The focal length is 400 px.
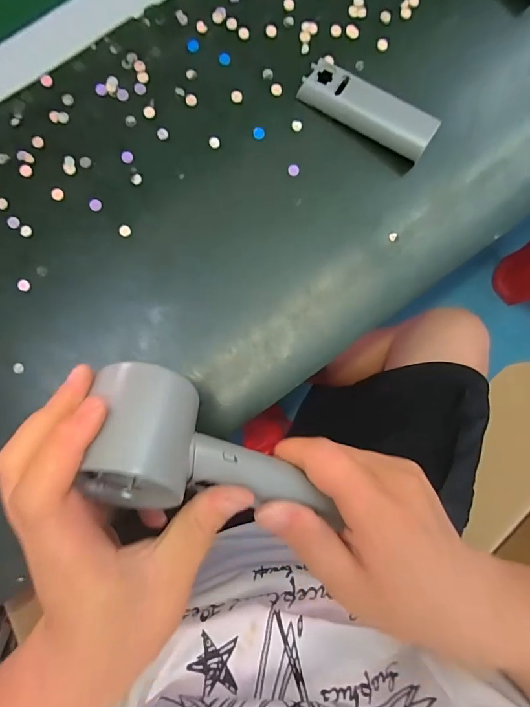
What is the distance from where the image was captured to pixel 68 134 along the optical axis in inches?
11.81

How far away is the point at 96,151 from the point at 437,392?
17.50 inches

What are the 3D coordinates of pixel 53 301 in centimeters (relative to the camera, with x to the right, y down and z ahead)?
(-15.5, -3.7, 28.6)

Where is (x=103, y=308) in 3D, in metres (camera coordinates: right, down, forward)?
(-0.119, -0.033, 0.289)

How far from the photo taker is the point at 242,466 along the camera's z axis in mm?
196

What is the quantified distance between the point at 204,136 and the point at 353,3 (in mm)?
161

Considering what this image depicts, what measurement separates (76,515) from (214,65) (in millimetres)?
331

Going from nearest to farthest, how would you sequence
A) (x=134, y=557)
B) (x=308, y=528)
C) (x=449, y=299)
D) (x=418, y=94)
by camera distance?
(x=134, y=557) → (x=308, y=528) → (x=418, y=94) → (x=449, y=299)

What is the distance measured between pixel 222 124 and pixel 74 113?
0.368 feet

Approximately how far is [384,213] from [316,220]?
0.052 meters

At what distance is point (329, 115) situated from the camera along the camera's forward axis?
0.309 meters

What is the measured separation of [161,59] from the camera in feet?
1.020

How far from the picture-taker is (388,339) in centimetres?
68.8

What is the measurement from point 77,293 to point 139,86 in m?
0.166

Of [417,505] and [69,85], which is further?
[69,85]

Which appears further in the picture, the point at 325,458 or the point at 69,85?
the point at 69,85

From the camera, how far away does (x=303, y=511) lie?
19.8cm

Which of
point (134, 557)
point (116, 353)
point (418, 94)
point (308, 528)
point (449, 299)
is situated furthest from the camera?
point (449, 299)

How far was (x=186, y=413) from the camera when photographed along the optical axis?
0.193 meters

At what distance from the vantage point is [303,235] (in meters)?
0.308

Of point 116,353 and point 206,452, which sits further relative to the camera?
point 116,353

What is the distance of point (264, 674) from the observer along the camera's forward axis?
24.6 centimetres

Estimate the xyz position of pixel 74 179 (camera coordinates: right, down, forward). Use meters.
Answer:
(-0.143, -0.129, 0.298)
